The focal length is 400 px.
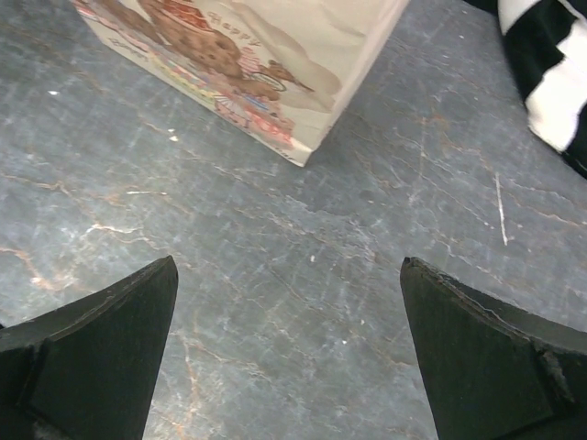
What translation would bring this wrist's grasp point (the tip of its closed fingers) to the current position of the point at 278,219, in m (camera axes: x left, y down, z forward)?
(0.011, -0.018, 0.206)

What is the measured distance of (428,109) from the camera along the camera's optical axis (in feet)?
1.240

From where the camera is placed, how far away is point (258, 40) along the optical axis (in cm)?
17.7

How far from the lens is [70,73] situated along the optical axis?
0.345 m

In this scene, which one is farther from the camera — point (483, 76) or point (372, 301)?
point (483, 76)

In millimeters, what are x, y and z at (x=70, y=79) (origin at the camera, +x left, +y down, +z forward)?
(196, -123, 345)

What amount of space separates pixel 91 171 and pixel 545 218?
424 mm

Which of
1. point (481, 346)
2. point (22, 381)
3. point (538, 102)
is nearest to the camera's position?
point (22, 381)

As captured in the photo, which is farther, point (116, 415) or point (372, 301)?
point (372, 301)

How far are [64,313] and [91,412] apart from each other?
23 mm

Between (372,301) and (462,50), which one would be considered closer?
(372,301)

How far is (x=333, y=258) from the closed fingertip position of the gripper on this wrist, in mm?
213

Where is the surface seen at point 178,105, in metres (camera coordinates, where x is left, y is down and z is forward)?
(0.103, -0.102, 0.353)

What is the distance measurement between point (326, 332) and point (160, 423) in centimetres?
15.9

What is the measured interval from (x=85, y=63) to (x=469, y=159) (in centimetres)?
36.2

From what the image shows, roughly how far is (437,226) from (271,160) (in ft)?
0.545

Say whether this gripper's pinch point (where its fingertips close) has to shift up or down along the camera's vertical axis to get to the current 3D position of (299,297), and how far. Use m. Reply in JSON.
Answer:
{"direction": "down", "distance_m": 0.052}

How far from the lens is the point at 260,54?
0.619 feet

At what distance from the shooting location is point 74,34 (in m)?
0.348

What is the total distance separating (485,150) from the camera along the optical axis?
38.1 cm

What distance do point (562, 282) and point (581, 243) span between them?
1.72 inches

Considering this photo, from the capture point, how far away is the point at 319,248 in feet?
1.172

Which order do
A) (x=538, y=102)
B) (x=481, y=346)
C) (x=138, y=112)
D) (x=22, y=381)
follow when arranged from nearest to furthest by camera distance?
(x=22, y=381), (x=481, y=346), (x=138, y=112), (x=538, y=102)

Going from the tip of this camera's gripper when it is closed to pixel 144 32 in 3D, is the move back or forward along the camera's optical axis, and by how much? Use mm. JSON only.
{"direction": "forward", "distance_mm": 97}

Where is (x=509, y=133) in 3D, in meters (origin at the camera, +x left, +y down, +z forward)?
(-0.211, -0.085, 0.385)

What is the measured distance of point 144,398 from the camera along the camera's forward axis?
0.116m

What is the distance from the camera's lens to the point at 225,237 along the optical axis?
1.145ft
